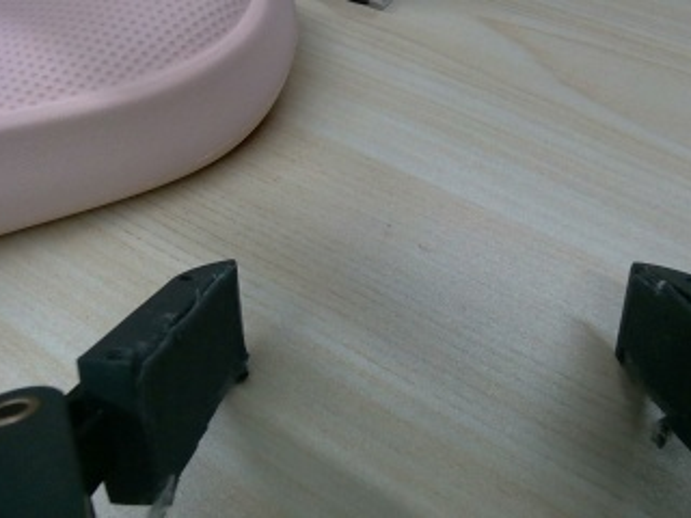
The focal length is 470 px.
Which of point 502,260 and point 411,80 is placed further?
point 411,80

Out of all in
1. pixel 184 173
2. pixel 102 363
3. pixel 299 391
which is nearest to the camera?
pixel 102 363

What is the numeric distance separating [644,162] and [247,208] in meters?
0.108

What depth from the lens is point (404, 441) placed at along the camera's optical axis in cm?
9.3

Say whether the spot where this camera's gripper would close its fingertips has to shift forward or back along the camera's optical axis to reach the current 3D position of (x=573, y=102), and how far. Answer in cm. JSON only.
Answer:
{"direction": "forward", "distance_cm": 2.2}

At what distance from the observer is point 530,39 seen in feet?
0.485

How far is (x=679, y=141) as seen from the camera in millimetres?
123

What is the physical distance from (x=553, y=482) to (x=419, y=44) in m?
0.131

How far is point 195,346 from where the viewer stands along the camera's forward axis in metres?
0.072

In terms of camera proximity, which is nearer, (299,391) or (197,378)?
(197,378)

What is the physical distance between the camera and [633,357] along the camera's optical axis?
8.2 cm

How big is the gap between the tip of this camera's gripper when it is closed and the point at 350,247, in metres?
0.020

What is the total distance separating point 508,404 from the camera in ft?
0.310

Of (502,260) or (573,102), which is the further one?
(573,102)

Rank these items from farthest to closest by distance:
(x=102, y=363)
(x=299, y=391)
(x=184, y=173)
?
1. (x=184, y=173)
2. (x=299, y=391)
3. (x=102, y=363)

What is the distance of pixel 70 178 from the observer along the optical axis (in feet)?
0.367

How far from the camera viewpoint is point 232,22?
0.376 feet

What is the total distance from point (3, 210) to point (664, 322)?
137 millimetres

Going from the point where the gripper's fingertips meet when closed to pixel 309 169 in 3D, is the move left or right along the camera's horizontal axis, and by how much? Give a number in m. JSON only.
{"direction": "left", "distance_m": 0.028}

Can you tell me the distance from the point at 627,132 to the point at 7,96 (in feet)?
0.501

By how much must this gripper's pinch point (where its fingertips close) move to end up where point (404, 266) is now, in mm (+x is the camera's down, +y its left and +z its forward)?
(-5, 5, 1)

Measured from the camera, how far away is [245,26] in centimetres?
11.4

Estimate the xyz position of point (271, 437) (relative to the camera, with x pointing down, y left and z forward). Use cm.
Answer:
(3.6, 1.5, 9.6)

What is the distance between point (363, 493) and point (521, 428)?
0.034 meters

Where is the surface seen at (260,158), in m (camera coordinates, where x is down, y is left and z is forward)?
(-0.028, 0.023, 0.132)

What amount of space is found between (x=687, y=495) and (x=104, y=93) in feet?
0.470

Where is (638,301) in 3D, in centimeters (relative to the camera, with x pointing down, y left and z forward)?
(0.8, -5.2, 7.9)
